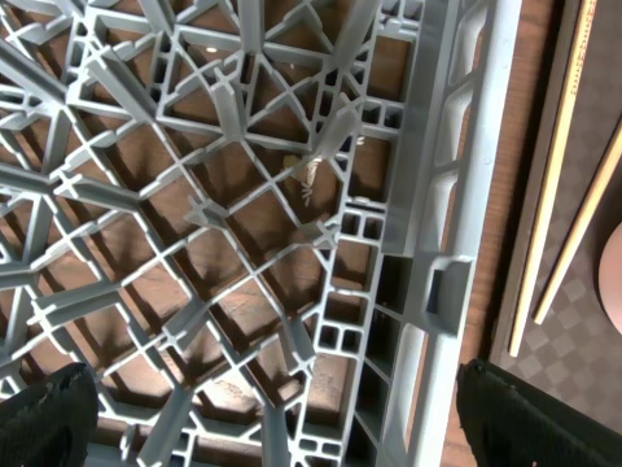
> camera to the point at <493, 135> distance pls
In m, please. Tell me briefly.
About 0.175 metres from the camera.
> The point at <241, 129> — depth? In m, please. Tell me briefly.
Around 0.231 metres.
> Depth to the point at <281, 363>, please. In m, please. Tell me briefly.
The camera is 0.265 metres from the point at <281, 363>.
